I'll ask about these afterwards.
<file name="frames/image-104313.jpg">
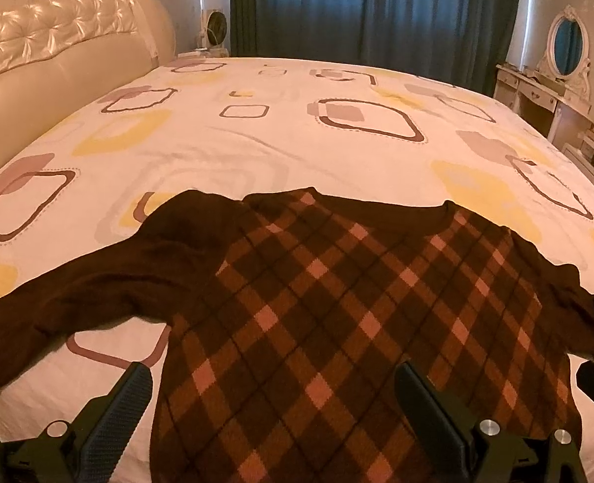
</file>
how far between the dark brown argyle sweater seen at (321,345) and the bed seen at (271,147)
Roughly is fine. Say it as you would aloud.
fourteen inches

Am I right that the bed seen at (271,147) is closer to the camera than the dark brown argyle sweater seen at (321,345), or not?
nope

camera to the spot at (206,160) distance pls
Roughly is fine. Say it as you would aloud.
eighteen inches

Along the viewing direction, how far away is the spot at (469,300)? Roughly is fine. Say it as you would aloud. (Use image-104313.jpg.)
ten inches

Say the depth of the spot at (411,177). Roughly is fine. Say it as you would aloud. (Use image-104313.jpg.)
eighteen inches

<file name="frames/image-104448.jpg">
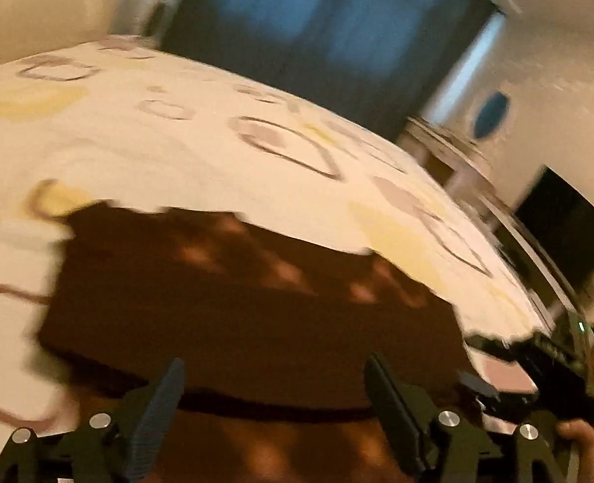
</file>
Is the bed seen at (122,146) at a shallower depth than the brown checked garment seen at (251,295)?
nope

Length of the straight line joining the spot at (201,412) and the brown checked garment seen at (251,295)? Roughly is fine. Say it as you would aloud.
four inches

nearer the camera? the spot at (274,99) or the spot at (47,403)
the spot at (47,403)

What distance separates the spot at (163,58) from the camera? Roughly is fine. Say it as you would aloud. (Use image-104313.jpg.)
fifty inches

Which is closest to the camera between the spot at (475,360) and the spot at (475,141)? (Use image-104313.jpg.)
the spot at (475,360)

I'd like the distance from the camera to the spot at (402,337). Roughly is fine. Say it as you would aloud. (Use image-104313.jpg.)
nine inches

